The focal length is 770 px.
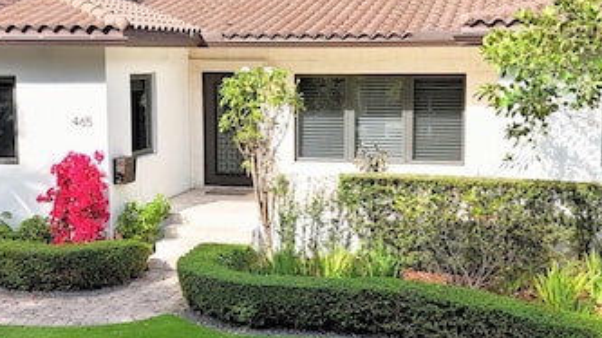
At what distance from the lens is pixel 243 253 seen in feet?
32.5

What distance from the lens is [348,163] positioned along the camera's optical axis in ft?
44.7

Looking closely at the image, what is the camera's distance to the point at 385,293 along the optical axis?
27.2ft

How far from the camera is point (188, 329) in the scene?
8877 mm

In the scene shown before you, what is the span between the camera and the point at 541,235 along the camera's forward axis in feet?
31.0

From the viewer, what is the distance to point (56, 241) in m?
11.4

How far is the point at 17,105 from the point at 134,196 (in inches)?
92.9

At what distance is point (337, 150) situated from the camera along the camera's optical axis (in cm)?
1389

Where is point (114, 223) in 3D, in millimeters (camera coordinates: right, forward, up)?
(-2912, 12260, -844)

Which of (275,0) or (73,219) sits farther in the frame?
(275,0)

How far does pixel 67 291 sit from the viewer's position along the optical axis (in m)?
10.6

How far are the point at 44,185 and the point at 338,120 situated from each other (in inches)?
200

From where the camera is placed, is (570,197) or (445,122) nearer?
(570,197)

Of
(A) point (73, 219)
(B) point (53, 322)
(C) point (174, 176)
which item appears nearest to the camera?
(B) point (53, 322)

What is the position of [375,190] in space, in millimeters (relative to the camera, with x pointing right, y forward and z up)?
(974, 10138, -282)

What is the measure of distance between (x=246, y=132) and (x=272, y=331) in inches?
107

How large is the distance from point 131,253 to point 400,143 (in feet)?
16.8

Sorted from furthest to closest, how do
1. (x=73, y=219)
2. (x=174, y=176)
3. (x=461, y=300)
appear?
(x=174, y=176) > (x=73, y=219) > (x=461, y=300)

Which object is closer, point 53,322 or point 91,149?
point 53,322

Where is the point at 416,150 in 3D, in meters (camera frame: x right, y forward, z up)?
(2.00, 13.32, 0.31)

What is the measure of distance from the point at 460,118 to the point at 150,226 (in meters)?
5.37

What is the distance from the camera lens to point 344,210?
33.9ft

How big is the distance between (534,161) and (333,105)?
4.12 meters
